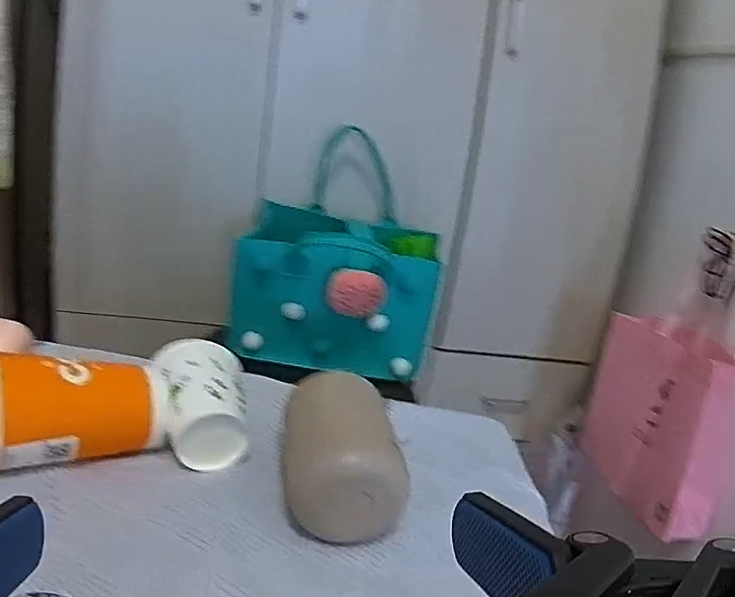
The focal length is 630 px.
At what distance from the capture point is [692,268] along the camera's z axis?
3.260 ft

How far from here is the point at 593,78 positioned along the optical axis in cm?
108.1

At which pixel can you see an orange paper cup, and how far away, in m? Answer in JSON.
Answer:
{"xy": [62, 409], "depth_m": 0.370}

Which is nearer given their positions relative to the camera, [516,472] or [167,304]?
[516,472]

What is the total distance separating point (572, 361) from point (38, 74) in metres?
1.226

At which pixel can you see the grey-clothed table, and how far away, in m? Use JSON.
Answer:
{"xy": [187, 578], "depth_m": 0.329}

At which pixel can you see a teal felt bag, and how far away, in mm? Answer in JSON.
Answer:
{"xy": [334, 298], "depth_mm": 899}

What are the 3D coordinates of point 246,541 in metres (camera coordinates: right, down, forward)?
(-0.072, 0.151, 0.372)

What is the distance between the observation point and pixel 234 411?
0.427m

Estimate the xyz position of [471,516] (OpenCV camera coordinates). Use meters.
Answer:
(0.023, 0.045, 0.127)

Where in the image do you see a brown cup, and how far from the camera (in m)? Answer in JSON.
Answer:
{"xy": [339, 460], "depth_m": 0.369}

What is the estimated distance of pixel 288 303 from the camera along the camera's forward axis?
925mm

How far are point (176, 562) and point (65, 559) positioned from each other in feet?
0.218

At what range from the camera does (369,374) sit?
3.239ft

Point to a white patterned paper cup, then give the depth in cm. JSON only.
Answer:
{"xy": [207, 405], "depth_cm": 41.9}

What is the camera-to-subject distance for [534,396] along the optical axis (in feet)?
4.250

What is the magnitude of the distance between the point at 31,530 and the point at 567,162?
1.155 meters

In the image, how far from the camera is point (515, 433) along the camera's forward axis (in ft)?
4.315

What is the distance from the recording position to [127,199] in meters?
1.024

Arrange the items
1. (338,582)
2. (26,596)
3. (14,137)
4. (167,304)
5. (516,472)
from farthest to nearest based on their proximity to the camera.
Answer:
(167,304)
(14,137)
(516,472)
(338,582)
(26,596)

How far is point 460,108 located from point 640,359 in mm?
512

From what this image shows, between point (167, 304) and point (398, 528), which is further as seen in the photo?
point (167, 304)

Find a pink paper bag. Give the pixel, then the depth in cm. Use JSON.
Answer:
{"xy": [662, 426], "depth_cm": 88.2}
